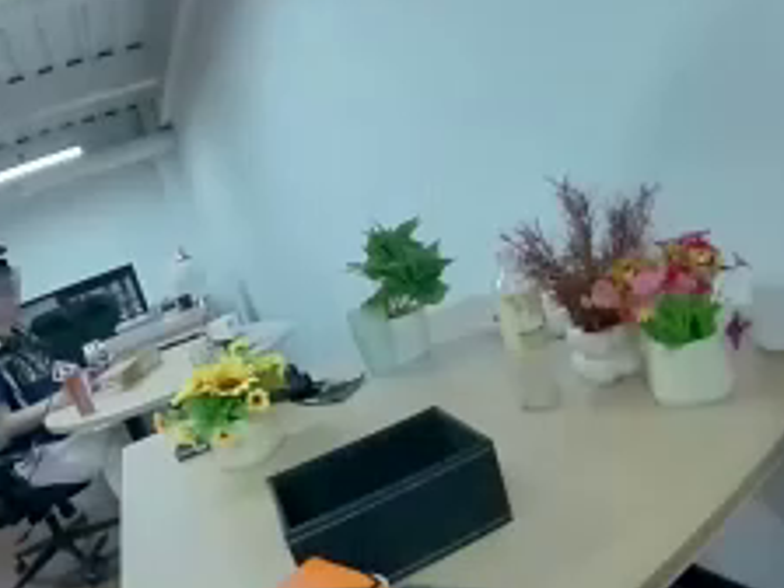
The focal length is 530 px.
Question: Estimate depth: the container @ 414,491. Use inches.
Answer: approximately 17.8 in

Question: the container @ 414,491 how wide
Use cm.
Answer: approximately 19.8 cm

